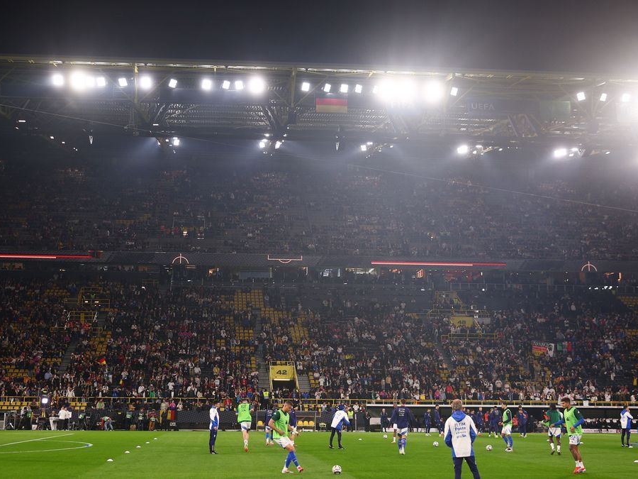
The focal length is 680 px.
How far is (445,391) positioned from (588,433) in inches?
339

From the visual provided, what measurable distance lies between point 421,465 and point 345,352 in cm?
2792

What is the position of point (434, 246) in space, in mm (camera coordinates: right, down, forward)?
(9359, 572, 55209)

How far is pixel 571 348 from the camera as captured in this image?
49777 millimetres

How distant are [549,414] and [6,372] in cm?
3251

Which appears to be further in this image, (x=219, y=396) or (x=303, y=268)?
(x=303, y=268)

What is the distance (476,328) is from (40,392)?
31.0 meters

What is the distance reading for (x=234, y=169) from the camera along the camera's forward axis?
6004 centimetres

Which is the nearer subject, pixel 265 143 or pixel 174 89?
pixel 174 89

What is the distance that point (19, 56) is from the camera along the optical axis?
2804 cm

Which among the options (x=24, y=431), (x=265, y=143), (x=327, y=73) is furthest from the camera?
(x=265, y=143)

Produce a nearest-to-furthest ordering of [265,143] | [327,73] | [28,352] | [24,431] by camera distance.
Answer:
1. [327,73]
2. [24,431]
3. [28,352]
4. [265,143]

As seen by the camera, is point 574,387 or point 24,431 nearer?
point 24,431

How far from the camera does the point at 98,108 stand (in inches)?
1455

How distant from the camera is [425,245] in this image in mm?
55279

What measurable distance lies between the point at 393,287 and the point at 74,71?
3258cm

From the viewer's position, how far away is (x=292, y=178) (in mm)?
60579

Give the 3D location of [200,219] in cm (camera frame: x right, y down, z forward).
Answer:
(-952, -160, 5441)

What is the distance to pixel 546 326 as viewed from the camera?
5241 centimetres

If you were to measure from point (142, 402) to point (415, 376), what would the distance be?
17.8 m

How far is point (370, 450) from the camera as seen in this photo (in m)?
25.1

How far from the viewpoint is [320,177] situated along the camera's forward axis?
60.9 m

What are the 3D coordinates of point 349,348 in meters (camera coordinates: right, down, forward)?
(2.12, 7.71, 48.03)
